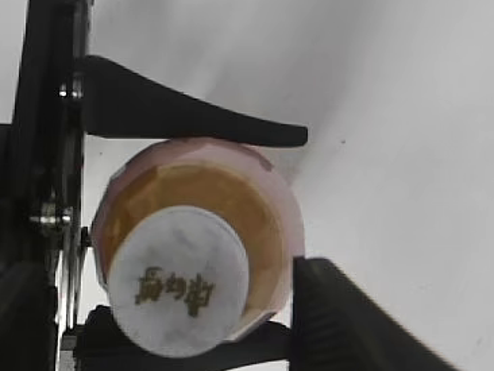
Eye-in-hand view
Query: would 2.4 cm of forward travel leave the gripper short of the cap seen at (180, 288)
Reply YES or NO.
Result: NO
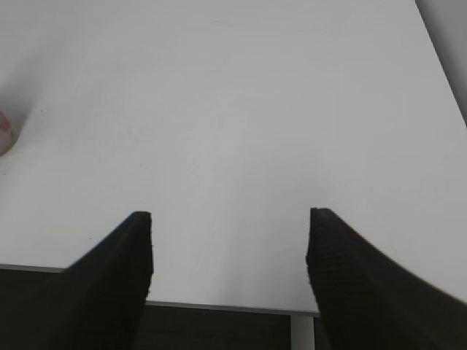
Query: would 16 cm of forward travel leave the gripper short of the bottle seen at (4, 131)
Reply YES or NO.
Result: YES
